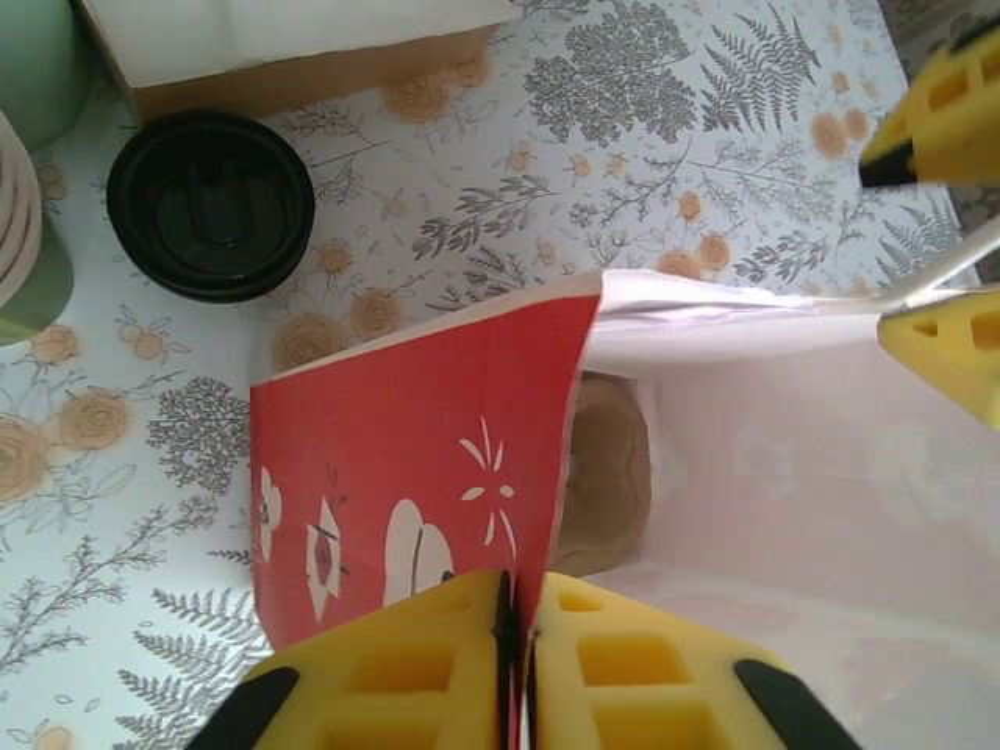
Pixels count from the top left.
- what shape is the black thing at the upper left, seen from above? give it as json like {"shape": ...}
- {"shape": "round"}
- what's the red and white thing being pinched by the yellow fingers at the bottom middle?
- a paper bag
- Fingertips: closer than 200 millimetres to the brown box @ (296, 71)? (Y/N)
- N
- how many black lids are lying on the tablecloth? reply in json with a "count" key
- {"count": 1}
